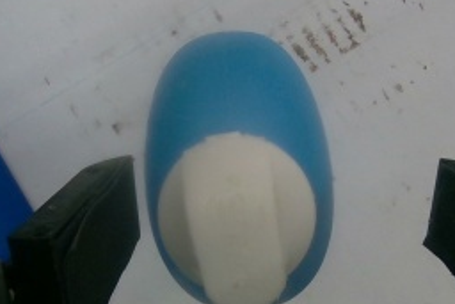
> Any blue bottle in view? True or false?
true
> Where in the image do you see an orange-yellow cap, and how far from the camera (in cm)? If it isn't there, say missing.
missing
